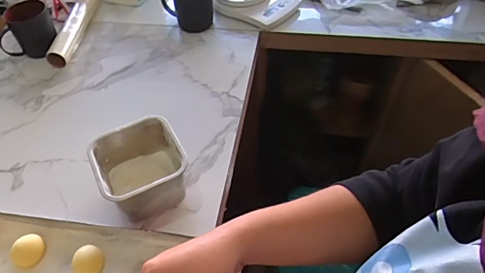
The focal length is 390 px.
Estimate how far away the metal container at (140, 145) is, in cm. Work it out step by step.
Edge pixels: (124, 126), (158, 215)
Actual span ≈ 14.0 cm
Span in pixels = √((158 - 124)² + (215 - 126)²) = 95 px
Distance from the camera = focal length · actual span / span in pixels = 390 · 14.0 / 95 = 57.5 cm
